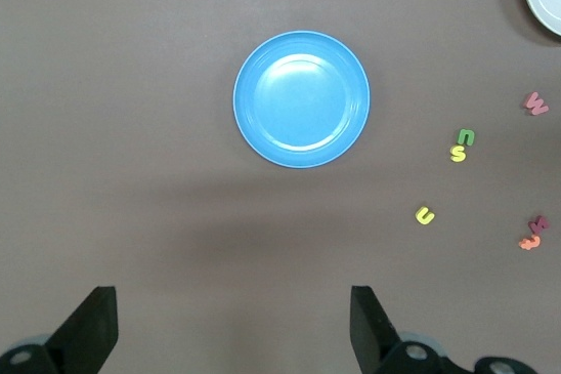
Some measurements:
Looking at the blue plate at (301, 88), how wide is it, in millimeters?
Approx. 196 mm

